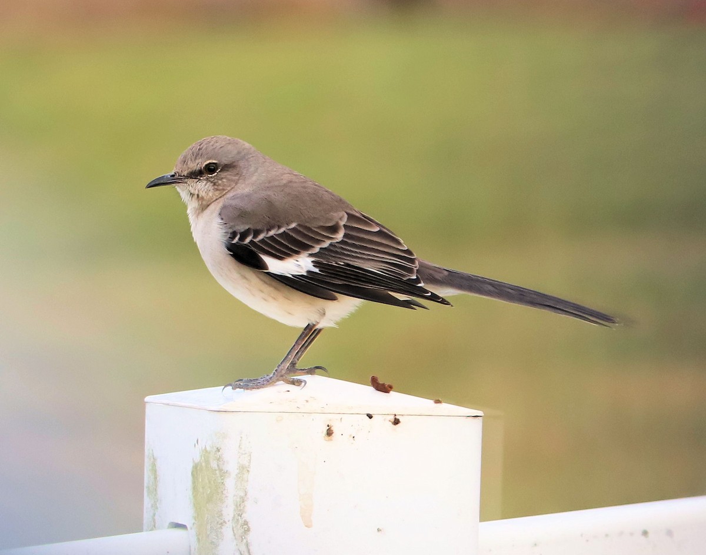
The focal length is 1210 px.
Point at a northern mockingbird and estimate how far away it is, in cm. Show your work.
Pixel: (309, 249)
Edge pixels: (147, 186), (613, 323)
Span in the image = √((613 - 147)² + (323 - 186)²) = 486 px
Real span ≈ 27.1 cm
Depth = focal length × real span / span in the image = 1210 × 27.1 / 486 = 67.5 cm
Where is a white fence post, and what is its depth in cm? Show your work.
Pixel: (313, 472)
Edge pixels: (147, 463), (477, 480)
Span in the image = √((477 - 147)² + (480 - 463)²) = 330 px
Real span ≈ 13.4 cm
Depth = focal length × real span / span in the image = 1210 × 13.4 / 330 = 49.1 cm
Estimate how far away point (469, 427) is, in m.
0.505
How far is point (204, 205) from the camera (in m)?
0.713
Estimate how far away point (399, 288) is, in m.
0.647
